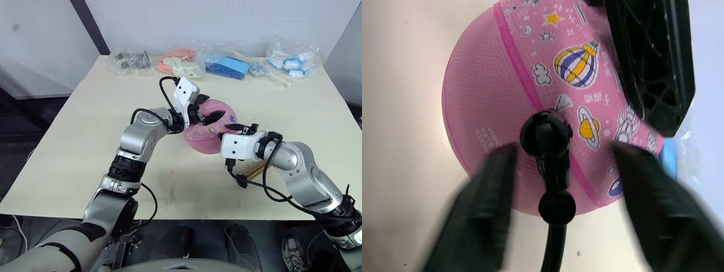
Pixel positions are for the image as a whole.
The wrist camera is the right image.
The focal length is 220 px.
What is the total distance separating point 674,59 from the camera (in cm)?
8.5

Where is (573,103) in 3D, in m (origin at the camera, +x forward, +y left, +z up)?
(0.098, -0.015, 0.014)

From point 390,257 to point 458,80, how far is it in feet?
0.47

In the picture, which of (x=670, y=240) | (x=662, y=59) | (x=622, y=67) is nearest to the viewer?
(x=670, y=240)

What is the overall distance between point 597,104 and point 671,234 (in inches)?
2.33

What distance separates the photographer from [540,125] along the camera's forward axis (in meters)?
0.09

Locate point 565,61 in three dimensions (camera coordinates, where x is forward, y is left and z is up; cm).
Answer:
(10.3, -1.2, 3.4)

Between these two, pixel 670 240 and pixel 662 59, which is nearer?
pixel 670 240

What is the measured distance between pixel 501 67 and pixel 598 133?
0.184 ft

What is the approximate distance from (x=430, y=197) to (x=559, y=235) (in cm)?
13.1

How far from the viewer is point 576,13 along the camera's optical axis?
109 mm

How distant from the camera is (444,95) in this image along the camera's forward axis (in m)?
0.12

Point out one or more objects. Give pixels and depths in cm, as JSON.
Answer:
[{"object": "black hose", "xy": [555, 237], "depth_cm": 10.3}]

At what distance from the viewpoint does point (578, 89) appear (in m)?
0.10

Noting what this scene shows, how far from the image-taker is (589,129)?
102 millimetres

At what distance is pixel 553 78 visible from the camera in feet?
0.33

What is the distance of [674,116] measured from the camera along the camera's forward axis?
10.2 centimetres

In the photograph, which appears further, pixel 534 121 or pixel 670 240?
pixel 534 121
